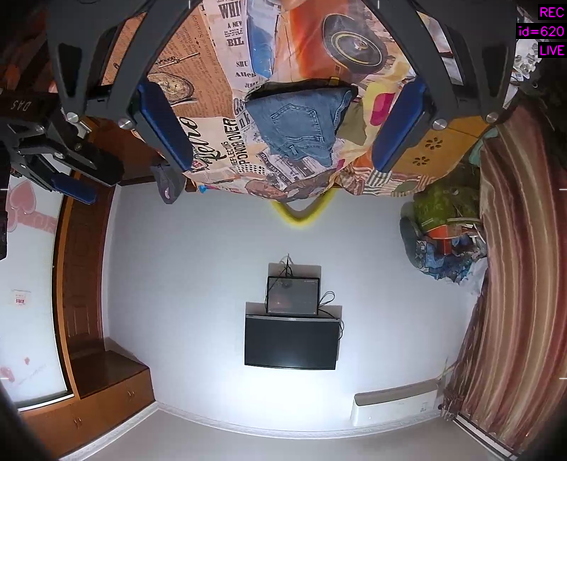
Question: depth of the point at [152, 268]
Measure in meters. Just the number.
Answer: 1.80

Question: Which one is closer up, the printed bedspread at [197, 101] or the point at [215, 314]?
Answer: printed bedspread at [197, 101]

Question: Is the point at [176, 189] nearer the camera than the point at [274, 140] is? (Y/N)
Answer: N

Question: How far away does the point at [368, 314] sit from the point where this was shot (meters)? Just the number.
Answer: 1.56

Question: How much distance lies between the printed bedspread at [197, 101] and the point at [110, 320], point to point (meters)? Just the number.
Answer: 2.57

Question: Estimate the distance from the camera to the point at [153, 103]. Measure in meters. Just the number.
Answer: 0.08

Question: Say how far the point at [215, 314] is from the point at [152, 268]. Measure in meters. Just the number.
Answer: 0.79

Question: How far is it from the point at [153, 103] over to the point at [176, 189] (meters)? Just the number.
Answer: 1.97

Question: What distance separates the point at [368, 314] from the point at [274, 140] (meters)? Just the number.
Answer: 1.52

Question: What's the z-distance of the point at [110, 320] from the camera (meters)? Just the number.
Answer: 1.74

